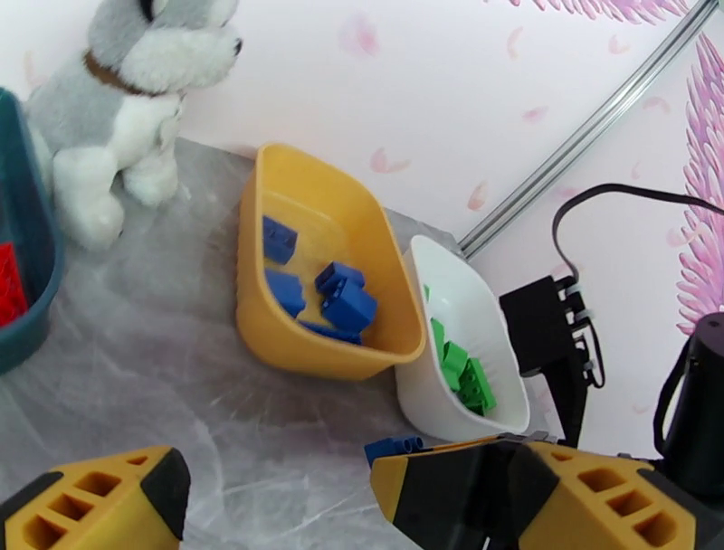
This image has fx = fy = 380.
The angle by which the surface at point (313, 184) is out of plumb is 6°.
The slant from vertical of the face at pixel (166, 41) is 5°.
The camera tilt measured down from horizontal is 32°.
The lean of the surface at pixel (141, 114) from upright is 18°.
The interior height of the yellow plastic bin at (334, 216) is 62 millimetres.
